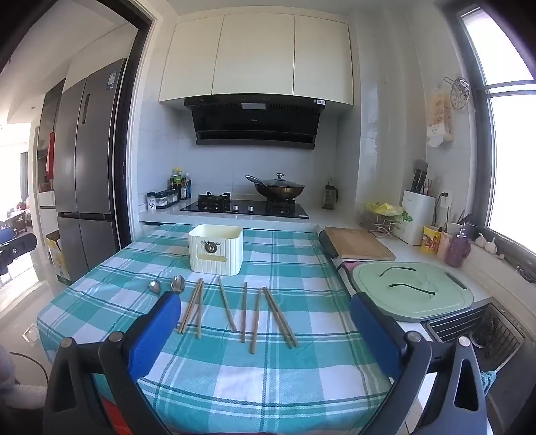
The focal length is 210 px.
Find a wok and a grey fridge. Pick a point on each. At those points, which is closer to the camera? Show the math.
Wok: at (278, 189), depth ≈ 117.6 cm
Grey fridge: at (95, 177), depth ≈ 94.7 cm
Comparison: 94.7 < 117.6
Answer: grey fridge
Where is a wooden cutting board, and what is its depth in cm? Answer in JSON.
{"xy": [352, 243], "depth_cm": 72.2}
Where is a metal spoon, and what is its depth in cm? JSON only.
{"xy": [177, 283], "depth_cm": 52.6}
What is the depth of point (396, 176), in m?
0.91
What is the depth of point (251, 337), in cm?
38.7
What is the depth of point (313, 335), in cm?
39.8
